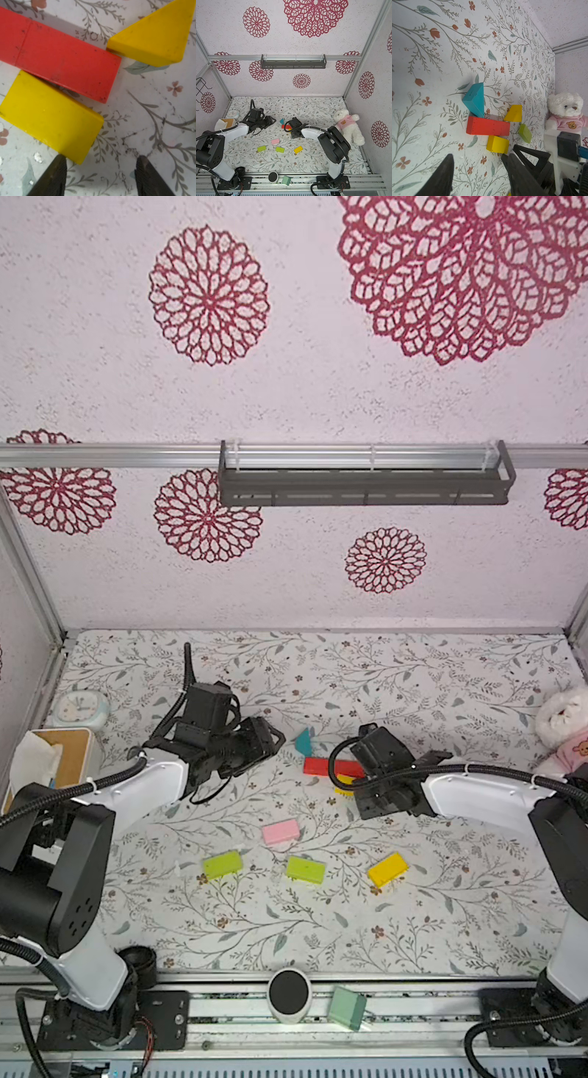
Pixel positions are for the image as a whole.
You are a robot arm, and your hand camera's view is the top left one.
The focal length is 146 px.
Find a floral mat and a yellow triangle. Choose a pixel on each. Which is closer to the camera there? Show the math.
Floral mat: pixel (149, 111), depth ≈ 10.7 cm
Yellow triangle: pixel (158, 37), depth ≈ 7.8 cm
Compare the depths: 7.8 < 10.7
Closer: yellow triangle
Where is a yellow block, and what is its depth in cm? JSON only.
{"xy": [49, 118], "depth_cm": 9.0}
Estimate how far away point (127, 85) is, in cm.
10.7
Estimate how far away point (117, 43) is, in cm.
8.0
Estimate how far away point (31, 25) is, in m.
0.090
